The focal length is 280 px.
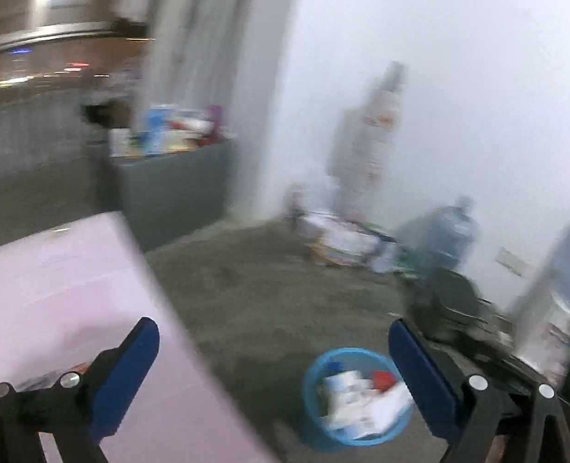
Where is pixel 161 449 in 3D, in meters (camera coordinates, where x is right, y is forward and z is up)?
(-0.102, 0.169, -0.183)

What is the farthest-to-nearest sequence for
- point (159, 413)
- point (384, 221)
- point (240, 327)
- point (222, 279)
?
point (384, 221) → point (222, 279) → point (240, 327) → point (159, 413)

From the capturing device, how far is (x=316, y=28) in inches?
39.35

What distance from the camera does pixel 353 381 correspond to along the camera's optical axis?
1.773 feet

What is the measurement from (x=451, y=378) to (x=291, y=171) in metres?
1.363

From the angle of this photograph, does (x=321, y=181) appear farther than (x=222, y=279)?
Yes

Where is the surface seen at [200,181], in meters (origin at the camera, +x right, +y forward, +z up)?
(-0.340, 1.106, 0.207)

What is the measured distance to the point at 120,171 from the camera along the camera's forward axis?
0.792 m

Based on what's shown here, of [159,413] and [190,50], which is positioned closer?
[159,413]

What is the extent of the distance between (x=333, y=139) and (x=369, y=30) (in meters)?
0.661

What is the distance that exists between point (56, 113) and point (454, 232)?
101.48 inches

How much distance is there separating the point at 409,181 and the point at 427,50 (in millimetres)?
681

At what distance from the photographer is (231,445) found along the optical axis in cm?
19.2

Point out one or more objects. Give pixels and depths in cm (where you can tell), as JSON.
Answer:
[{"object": "pale pink table", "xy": [16, 294]}, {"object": "blue bin", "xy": [311, 423], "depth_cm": 50.0}, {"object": "white wall", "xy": [477, 49], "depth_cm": 87.1}]

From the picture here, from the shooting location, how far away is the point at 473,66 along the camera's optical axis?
0.921 meters

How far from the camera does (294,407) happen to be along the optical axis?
66.2cm

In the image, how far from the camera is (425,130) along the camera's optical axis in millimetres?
1176

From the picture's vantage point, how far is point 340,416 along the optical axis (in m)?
0.473
